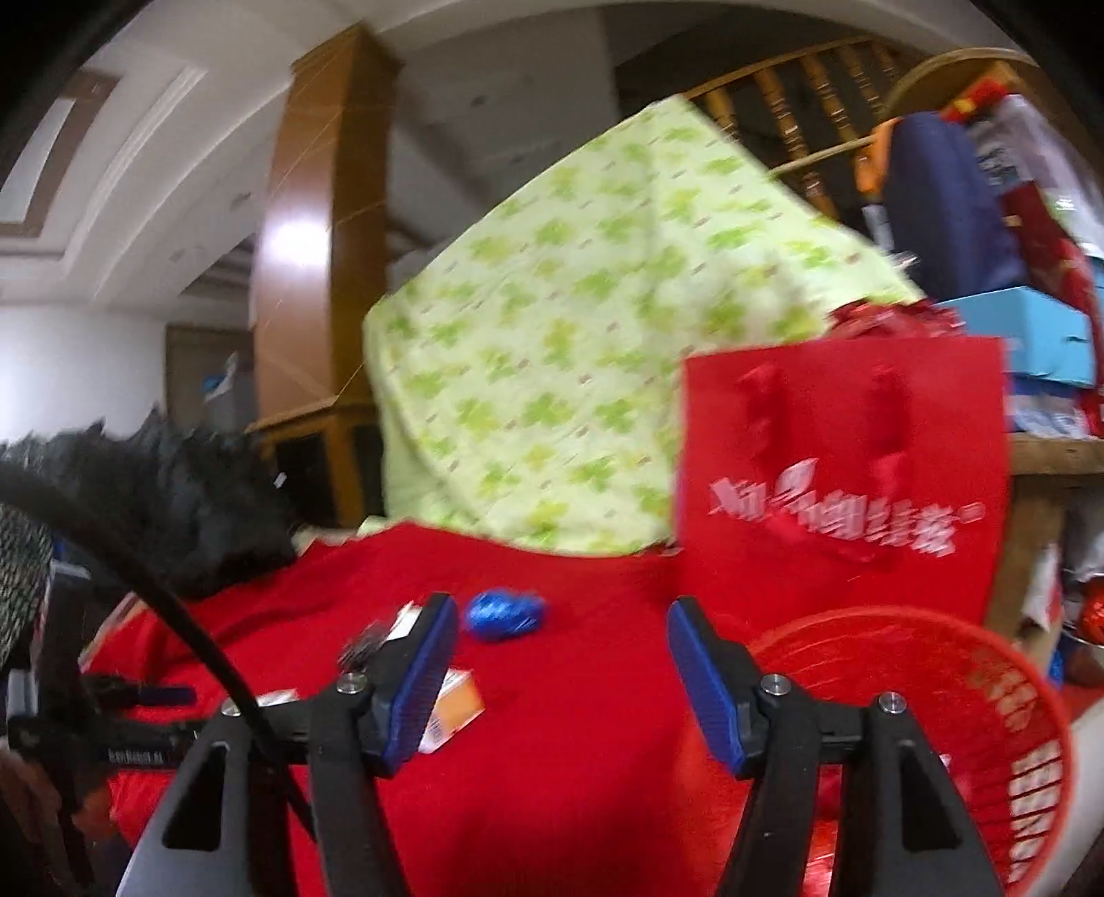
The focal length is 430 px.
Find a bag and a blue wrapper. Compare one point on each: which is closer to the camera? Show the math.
Bag: at (841, 470), depth ≈ 30.2 cm
Blue wrapper: at (508, 613), depth ≈ 51.8 cm
Comparison: 30.2 < 51.8
Answer: bag
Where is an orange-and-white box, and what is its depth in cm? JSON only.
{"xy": [456, 704], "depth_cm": 35.1}
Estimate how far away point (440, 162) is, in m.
2.342
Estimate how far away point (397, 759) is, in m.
0.061
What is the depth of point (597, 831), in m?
0.229
